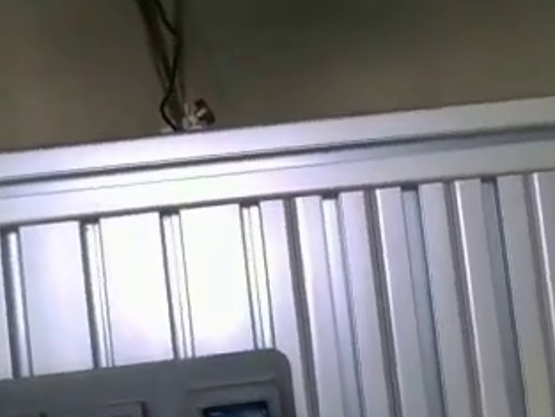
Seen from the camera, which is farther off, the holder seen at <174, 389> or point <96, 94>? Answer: Point <96, 94>
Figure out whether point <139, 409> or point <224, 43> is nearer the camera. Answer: Point <139, 409>
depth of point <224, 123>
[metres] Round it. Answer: 1.20m
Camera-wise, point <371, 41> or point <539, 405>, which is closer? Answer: Point <539, 405>
